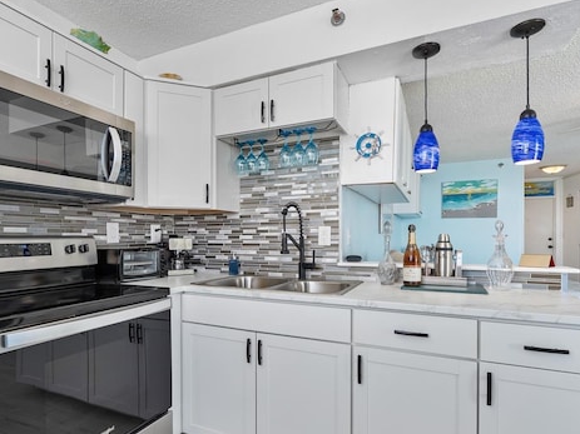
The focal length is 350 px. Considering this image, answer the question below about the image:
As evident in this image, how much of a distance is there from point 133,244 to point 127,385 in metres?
1.14

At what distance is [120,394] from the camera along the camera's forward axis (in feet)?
4.78

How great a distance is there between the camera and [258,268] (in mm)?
2426

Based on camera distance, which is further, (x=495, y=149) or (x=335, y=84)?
(x=495, y=149)

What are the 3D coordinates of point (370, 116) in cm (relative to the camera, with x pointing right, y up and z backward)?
(49, 62, -222)

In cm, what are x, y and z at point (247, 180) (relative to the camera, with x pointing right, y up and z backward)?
(-31, 26, -253)

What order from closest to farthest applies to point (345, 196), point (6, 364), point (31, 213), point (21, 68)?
1. point (6, 364)
2. point (21, 68)
3. point (31, 213)
4. point (345, 196)

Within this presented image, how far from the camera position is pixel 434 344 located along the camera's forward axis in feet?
4.58

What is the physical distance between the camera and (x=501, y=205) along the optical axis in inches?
236

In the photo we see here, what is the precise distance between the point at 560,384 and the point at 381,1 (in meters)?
1.88

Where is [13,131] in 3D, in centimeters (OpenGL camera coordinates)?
(-115, 35, -139)

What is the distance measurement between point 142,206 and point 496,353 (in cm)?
194

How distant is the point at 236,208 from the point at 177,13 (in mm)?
1263

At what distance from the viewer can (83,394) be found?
4.26 feet

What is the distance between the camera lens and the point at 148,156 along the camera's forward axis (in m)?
2.13

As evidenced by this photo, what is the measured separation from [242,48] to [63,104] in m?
1.13

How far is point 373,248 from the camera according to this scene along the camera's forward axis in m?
3.51

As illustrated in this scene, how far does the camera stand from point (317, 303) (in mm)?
1585

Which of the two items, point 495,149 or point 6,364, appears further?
point 495,149

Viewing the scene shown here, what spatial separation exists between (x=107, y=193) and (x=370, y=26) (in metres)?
1.63

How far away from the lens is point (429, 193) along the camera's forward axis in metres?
6.47

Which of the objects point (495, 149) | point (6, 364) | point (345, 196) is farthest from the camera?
point (495, 149)

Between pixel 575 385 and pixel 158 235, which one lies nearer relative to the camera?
pixel 575 385
